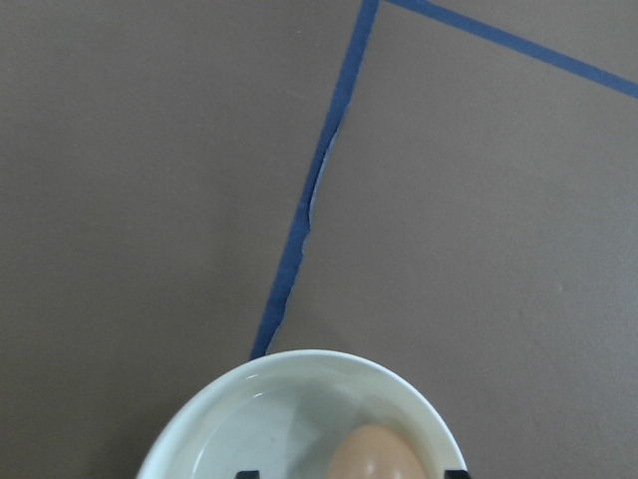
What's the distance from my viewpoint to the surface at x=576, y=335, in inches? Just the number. 10
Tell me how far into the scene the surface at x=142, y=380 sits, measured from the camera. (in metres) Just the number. 0.20
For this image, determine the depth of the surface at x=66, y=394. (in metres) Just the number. 0.20
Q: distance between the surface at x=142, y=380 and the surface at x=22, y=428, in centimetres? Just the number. 5
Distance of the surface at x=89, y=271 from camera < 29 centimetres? Yes
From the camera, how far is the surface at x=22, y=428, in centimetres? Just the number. 19
